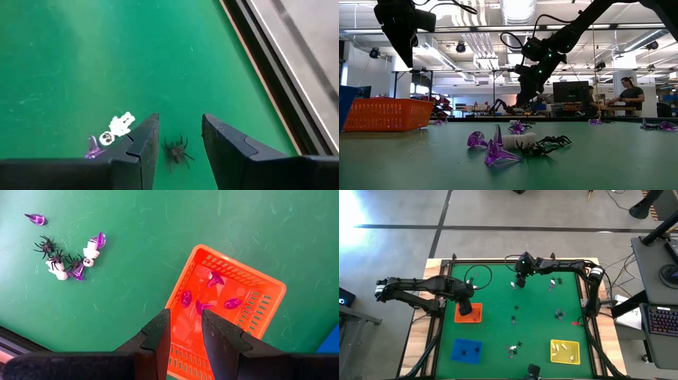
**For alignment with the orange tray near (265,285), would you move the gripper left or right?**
right

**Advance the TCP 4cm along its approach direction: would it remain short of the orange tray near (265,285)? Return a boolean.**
true

